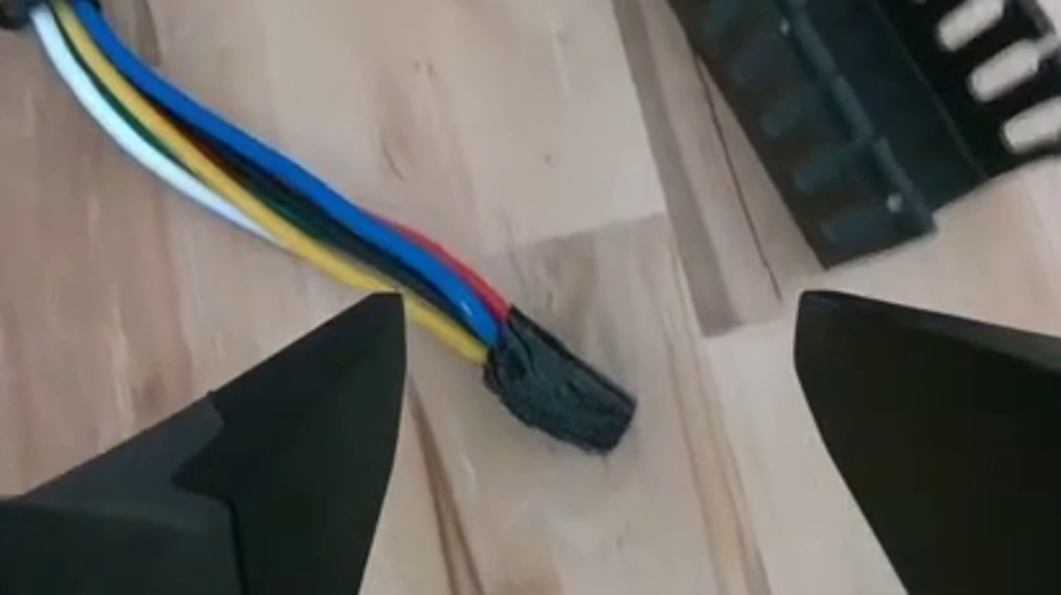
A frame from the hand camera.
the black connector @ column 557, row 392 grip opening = 0.02 m
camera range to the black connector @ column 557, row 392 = 0.19 m
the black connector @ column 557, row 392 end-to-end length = 0.04 m
